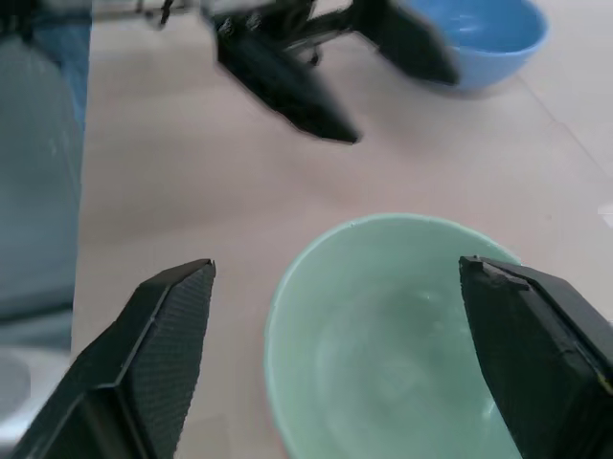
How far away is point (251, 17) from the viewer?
172 millimetres

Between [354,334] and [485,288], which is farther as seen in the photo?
[354,334]

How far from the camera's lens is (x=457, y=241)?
0.590 ft

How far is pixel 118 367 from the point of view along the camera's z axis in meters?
0.058

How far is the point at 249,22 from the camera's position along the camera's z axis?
17.2 centimetres

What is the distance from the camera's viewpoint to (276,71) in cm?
16.6

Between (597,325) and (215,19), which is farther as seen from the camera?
(215,19)

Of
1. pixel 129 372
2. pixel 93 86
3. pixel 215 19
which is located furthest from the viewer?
pixel 93 86

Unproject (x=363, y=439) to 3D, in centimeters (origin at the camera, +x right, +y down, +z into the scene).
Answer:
(2.9, 10.0, 17.8)

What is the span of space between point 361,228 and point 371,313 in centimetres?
5.3

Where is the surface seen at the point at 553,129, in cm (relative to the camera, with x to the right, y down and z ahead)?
(22.5, -9.0, 33.4)

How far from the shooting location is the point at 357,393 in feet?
0.617

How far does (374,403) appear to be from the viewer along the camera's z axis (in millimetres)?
187

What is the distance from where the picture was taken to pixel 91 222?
24.3 cm

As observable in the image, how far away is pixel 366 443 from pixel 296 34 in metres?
0.207

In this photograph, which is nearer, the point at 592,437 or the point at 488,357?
the point at 592,437

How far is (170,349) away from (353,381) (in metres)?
0.141

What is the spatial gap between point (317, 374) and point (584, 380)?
14.3cm

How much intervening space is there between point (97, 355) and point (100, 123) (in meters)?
0.278

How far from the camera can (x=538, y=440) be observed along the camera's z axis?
68 millimetres

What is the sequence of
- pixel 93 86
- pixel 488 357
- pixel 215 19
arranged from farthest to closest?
pixel 93 86, pixel 215 19, pixel 488 357

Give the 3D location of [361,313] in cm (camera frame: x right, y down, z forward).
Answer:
(3.3, 4.6, 20.5)
